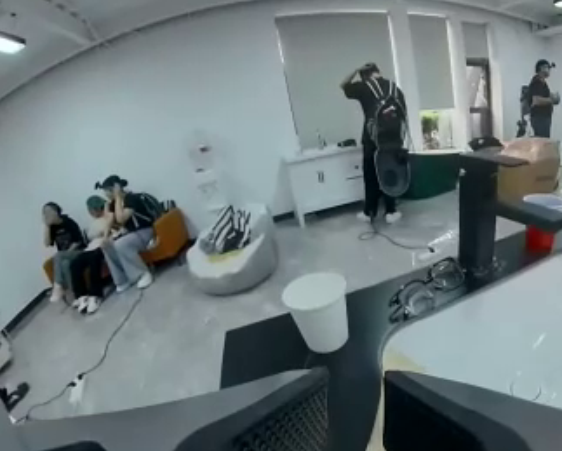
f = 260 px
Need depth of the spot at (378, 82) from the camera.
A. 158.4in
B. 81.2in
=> B
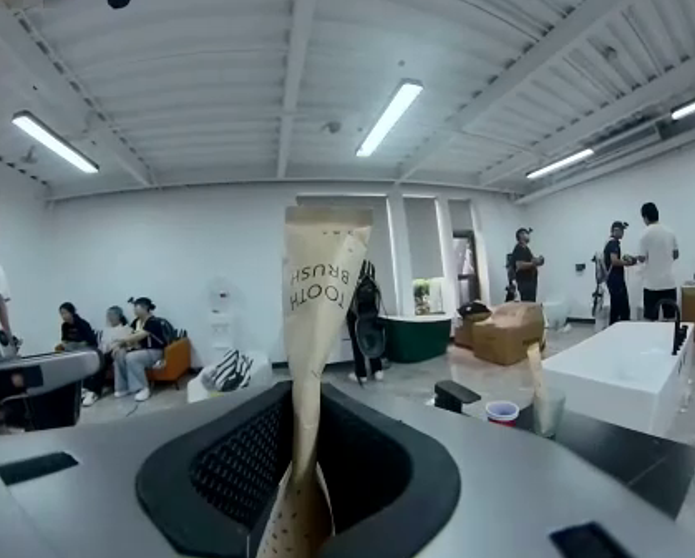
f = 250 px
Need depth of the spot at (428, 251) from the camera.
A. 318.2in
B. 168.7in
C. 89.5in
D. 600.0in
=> B
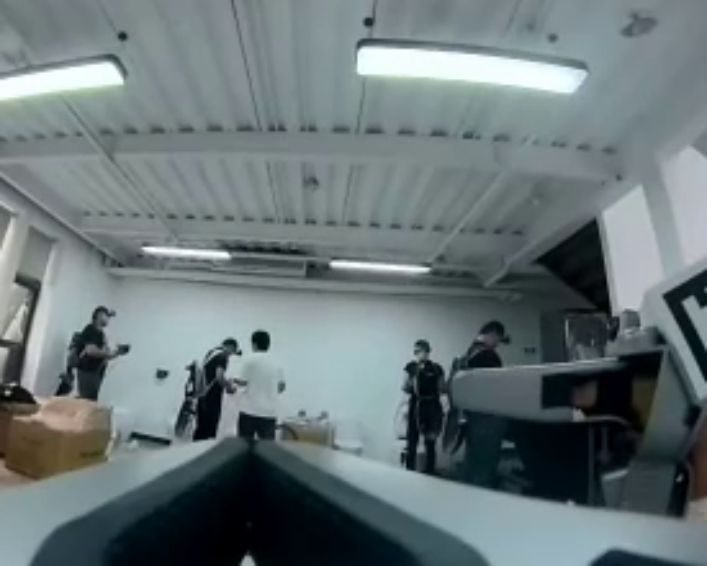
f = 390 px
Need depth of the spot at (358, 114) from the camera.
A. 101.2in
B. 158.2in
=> A
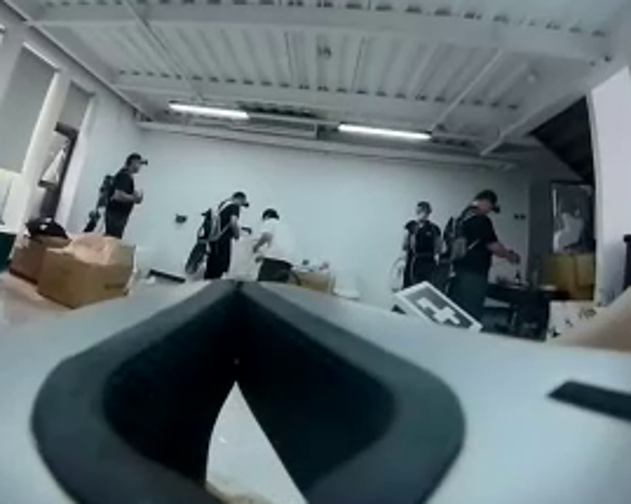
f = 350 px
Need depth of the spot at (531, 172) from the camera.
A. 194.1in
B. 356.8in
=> A
